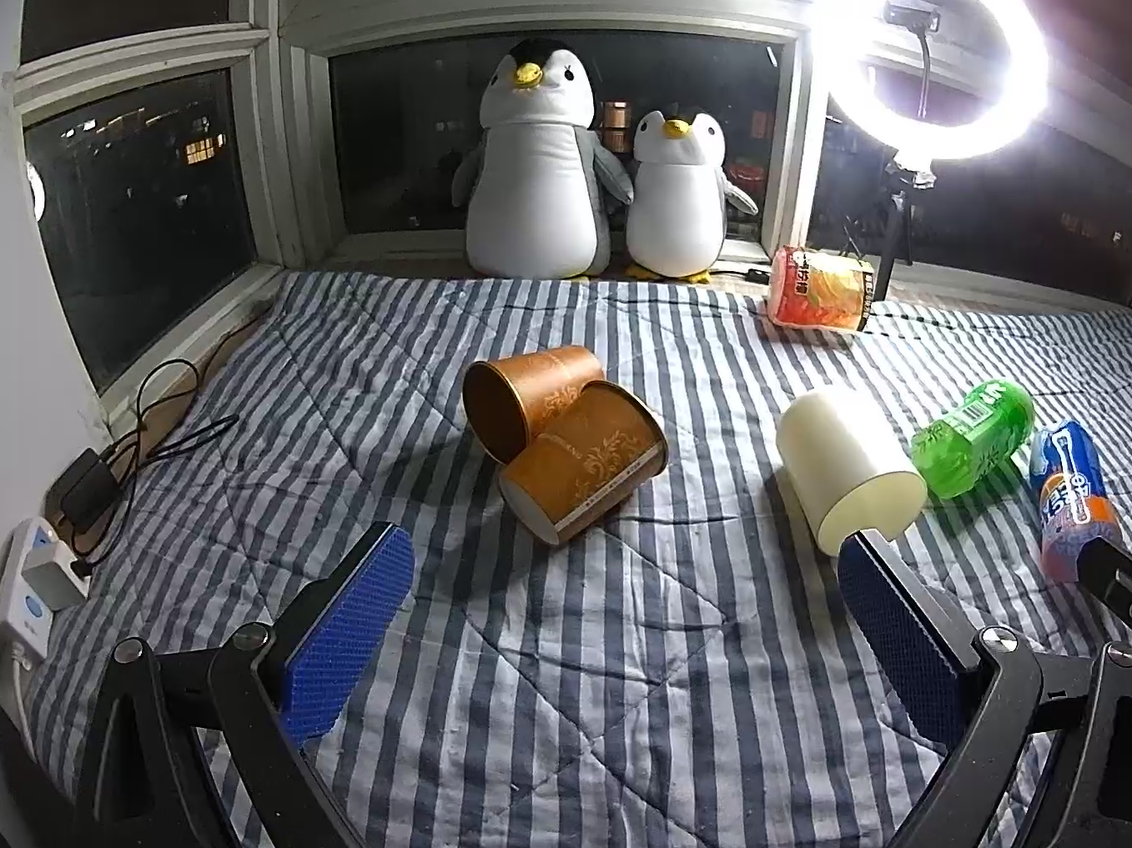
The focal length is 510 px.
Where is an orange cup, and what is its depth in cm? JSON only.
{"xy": [604, 445], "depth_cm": 28.5}
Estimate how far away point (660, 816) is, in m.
0.16
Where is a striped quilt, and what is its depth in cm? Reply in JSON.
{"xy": [668, 689], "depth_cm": 21.9}
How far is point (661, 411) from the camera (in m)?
0.40
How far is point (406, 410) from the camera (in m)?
0.39
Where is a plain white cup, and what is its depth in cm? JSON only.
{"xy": [854, 479], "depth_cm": 25.8}
